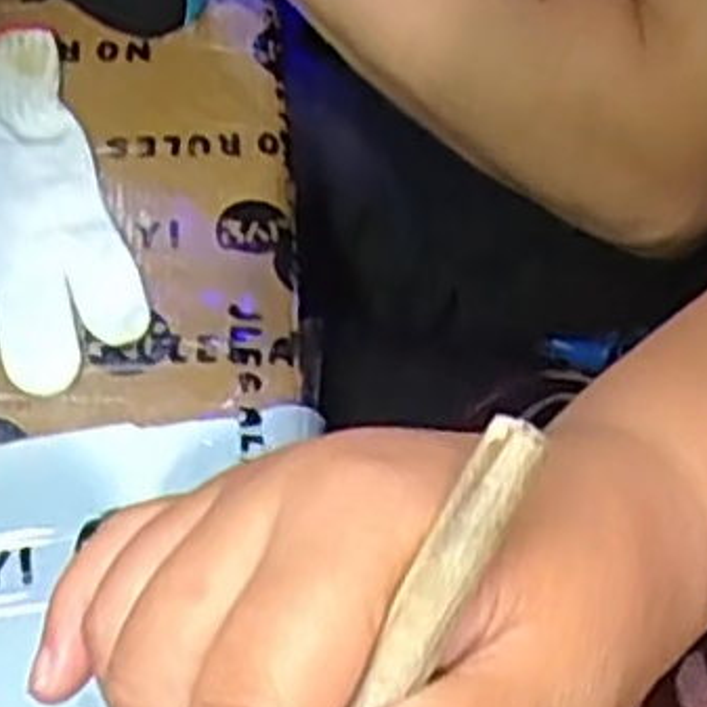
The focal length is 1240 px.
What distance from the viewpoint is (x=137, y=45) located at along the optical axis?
596 mm

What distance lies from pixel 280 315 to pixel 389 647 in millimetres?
332

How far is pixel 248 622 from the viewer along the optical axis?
195 millimetres

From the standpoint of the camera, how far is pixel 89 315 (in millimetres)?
504

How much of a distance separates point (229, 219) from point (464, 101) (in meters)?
0.121

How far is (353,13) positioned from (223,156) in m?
0.103

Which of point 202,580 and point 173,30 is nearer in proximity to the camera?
point 202,580

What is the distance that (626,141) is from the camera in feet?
1.500

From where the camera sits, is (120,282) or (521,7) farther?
(120,282)

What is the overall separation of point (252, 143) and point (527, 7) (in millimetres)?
157

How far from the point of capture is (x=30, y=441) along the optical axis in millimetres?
474

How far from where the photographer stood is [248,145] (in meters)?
0.570

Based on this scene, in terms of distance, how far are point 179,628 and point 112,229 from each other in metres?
0.341

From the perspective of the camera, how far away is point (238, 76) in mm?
593

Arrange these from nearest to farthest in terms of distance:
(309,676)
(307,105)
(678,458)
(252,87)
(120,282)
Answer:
(309,676), (678,458), (120,282), (252,87), (307,105)

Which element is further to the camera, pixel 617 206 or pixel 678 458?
pixel 617 206

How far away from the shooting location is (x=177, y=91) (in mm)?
580

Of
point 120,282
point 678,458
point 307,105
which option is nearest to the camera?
point 678,458

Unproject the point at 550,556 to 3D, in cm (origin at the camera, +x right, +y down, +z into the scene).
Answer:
(3.4, 3.5, 21.2)

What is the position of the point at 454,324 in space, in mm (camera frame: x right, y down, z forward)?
(59, -17, 717)

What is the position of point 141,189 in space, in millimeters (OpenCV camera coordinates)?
(-93, -72, 546)

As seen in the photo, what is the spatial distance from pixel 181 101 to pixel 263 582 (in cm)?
41.1

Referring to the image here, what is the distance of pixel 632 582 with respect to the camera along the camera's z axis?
0.220 metres
